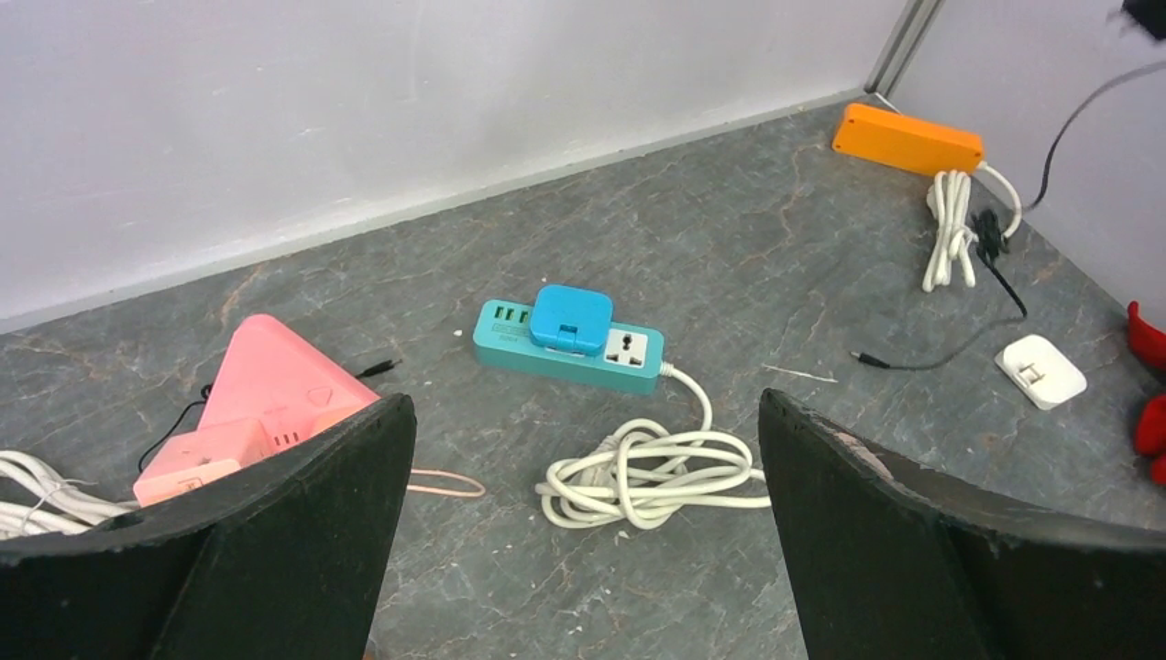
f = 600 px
Query: If the pink triangular socket block near (x=285, y=388) were mistakenly moved to exactly where the white adapter near (x=1038, y=367) is, would it shift to the right or left?
Result: right
Query: With the camera held level facing south, which way from centre lies the white adapter near (x=1038, y=367), east or west?
Result: west
Query: Knock the pink triangular socket block near (x=285, y=388) into the blue adapter near (x=560, y=340): which way does the blue adapter near (x=560, y=340) go on camera, left or right?
Result: right
